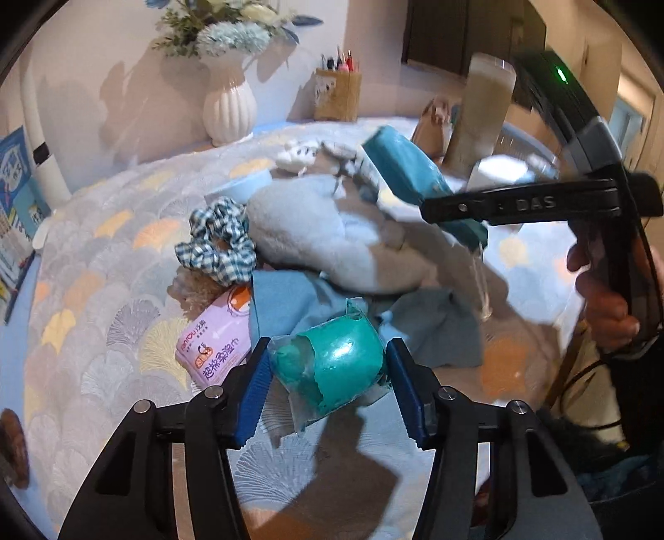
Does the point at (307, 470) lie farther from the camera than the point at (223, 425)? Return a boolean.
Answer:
true
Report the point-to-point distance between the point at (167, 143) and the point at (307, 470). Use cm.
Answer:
51.4 centimeters
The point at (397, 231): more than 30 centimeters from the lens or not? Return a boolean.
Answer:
false
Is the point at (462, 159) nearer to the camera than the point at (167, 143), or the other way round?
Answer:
the point at (462, 159)
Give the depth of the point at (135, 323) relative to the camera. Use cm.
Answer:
14.6 centimeters
